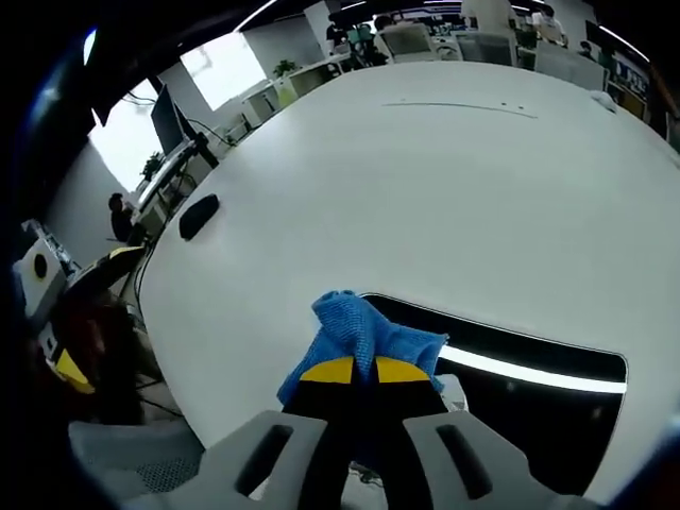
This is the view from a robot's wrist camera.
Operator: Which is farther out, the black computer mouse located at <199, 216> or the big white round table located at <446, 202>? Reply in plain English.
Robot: The black computer mouse is further.
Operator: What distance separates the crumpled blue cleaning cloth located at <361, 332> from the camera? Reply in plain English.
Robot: Roughly 4.1 in.
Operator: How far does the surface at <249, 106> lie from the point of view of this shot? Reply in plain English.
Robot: 123.5 in from the camera.
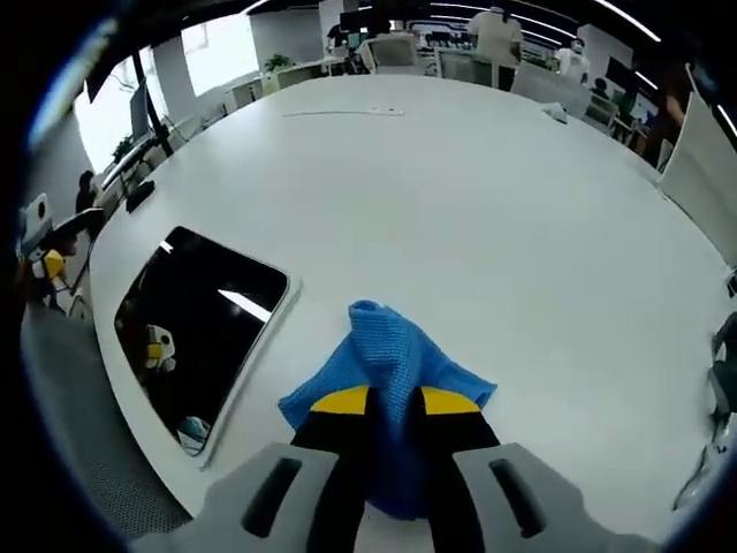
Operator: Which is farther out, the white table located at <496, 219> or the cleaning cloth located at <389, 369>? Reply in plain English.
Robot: The white table is further.
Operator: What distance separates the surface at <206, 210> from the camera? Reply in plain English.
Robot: Roughly 9.5 in.
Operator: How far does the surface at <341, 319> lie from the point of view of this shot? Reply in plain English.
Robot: 5.9 in from the camera.
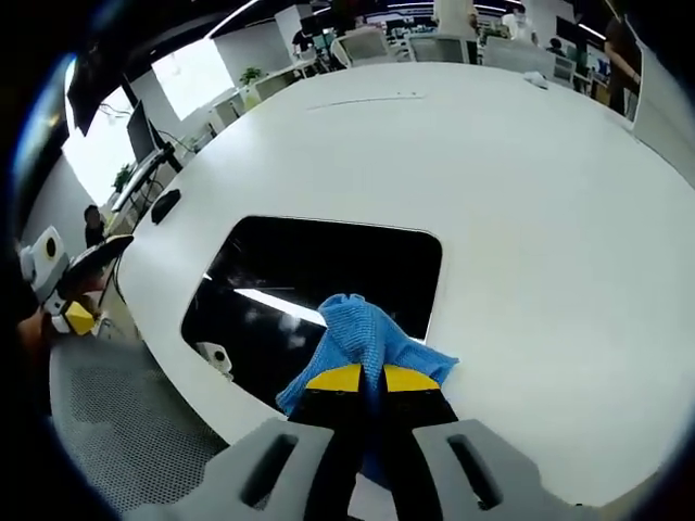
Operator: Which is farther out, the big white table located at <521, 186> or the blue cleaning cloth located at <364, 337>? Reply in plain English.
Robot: The big white table is further.
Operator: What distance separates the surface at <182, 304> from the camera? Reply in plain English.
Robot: Roughly 8.1 in.
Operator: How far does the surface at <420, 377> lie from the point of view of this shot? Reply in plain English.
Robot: 3.5 in from the camera.
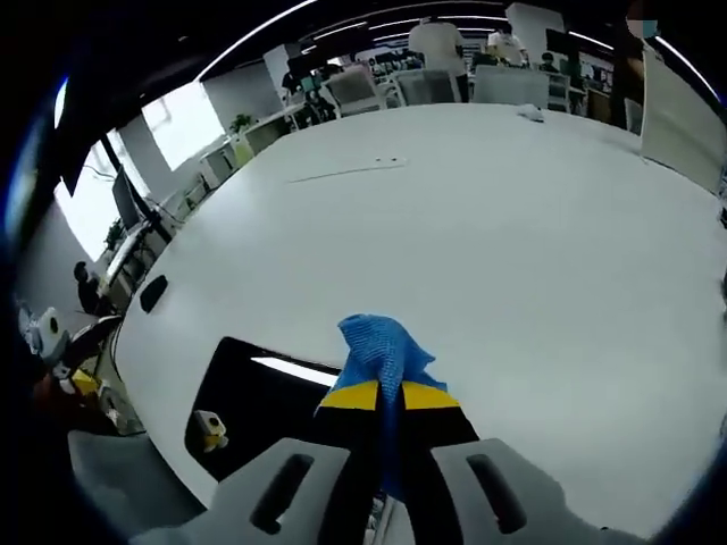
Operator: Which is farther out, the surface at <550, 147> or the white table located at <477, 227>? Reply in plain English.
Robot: The surface at <550, 147> is further.
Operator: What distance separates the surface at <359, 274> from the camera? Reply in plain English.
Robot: Roughly 10.1 in.
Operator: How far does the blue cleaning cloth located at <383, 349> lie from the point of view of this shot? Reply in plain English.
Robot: 4.1 in from the camera.
